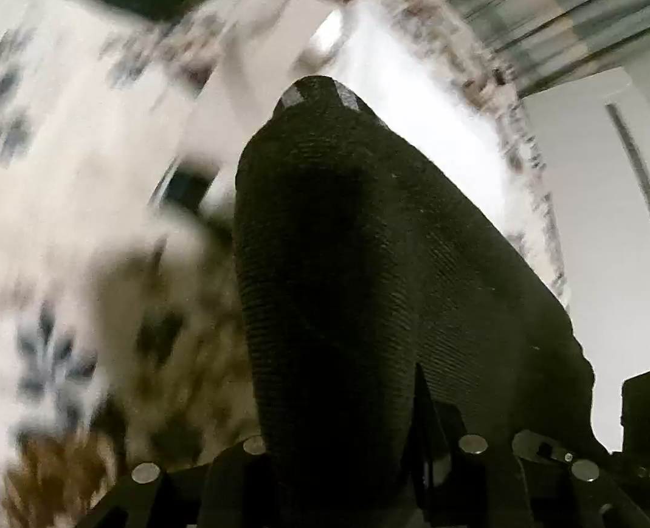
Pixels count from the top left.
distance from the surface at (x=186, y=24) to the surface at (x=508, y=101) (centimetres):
99.9
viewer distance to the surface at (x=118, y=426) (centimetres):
20.5
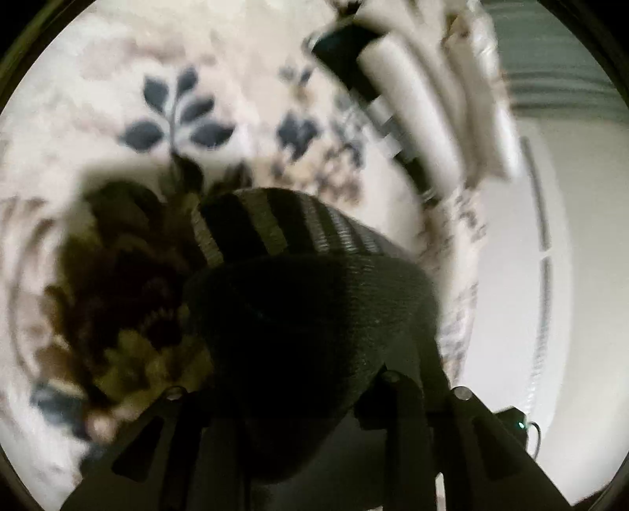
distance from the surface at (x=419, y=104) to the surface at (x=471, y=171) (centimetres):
12.9
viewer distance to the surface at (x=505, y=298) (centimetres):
72.9
